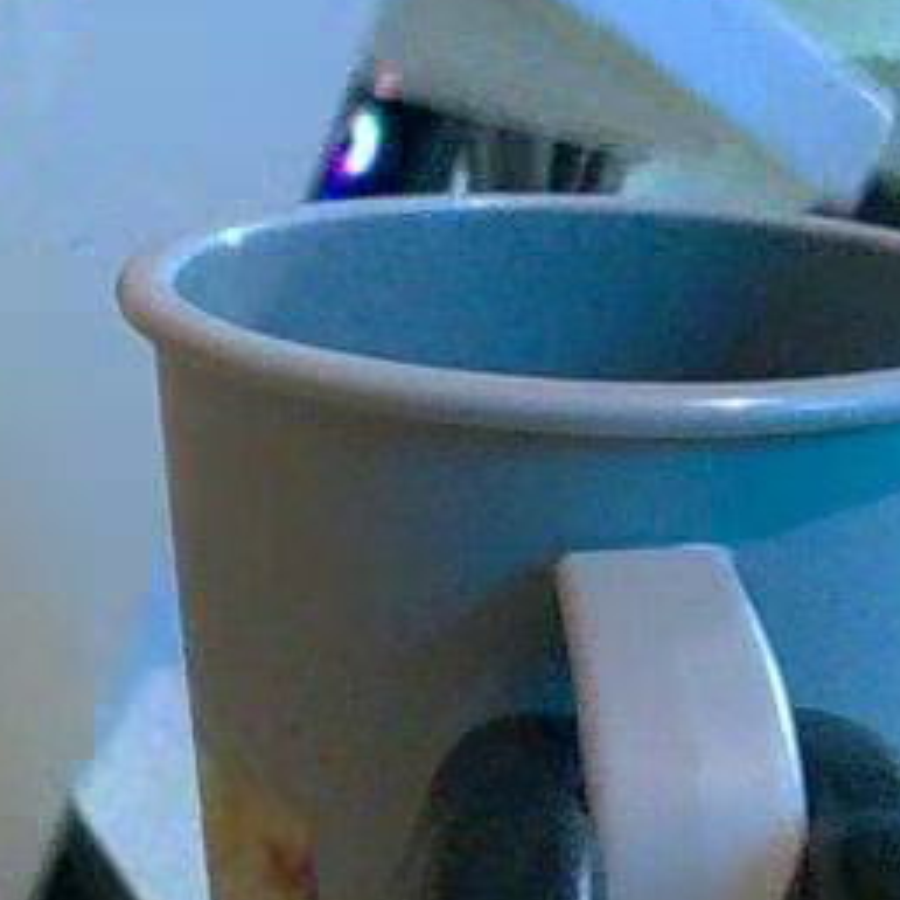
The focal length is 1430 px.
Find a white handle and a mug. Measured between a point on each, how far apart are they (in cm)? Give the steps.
White handle: at (677, 691), depth ≈ 8.0 cm
Mug: at (649, 471), depth ≈ 9.3 cm
Gap across the image ≈ 1.4 cm
Depth gap = 9.3 - 8.0 = 1.3 cm
Straight-line distance = sqrt(gap across the image^2 + depth gap^2) = sqrt(1.4^2 + 1.3^2) = 1.9 cm
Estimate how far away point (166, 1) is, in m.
0.332
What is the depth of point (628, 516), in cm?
9.4
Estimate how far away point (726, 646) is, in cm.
8.3
